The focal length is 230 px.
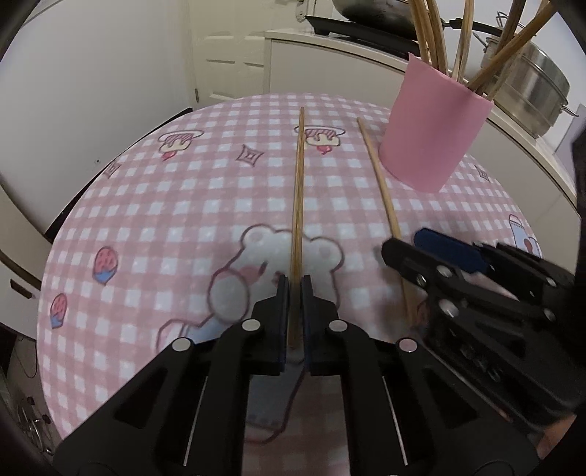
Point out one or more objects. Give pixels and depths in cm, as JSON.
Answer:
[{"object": "pink checked tablecloth", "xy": [146, 227], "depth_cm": 14.3}]

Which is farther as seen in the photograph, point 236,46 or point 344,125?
point 236,46

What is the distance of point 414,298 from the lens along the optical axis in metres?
0.129

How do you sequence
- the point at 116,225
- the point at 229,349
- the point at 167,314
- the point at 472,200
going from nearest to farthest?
the point at 229,349
the point at 167,314
the point at 116,225
the point at 472,200

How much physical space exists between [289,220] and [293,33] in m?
0.468

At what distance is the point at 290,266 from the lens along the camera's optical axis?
137mm

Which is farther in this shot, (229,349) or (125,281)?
(125,281)

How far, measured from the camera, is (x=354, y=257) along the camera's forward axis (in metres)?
0.144

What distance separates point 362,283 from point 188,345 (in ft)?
0.345

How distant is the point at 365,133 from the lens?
23.1 centimetres

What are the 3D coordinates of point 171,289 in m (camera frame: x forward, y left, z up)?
(0.120, 0.076, -0.039)

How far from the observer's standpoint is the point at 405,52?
313mm

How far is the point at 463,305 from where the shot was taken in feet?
0.215

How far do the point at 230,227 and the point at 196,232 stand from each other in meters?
0.024

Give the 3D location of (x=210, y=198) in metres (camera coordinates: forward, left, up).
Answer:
(0.162, 0.064, 0.021)

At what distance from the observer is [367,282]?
135 mm

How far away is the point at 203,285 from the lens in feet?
0.409
